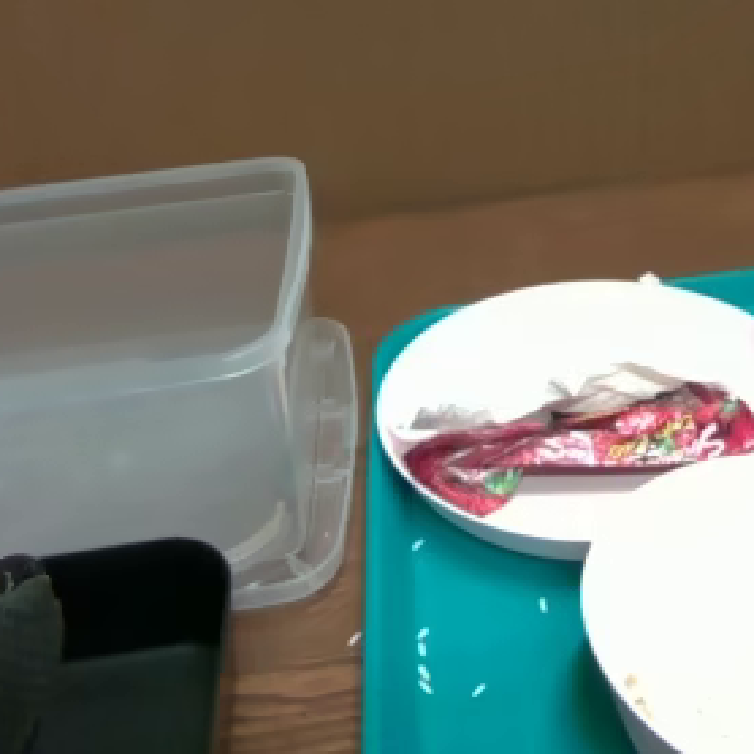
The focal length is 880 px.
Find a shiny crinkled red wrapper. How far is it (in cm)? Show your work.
Pixel: (692, 424)
Edge pixels: (423, 482), (752, 414)
Size in the image = sqrt((752 - 423)**2 + (482 - 414)**2) = 336 px
Real size ~ 13.4 cm
Distance from the camera = focal length * real size / size in the image = 880 * 13.4 / 336 = 35.1 cm
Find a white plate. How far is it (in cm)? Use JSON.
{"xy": [549, 332], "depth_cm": 44.3}
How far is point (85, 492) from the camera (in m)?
0.29
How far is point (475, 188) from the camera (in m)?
0.63
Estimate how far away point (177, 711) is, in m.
0.28
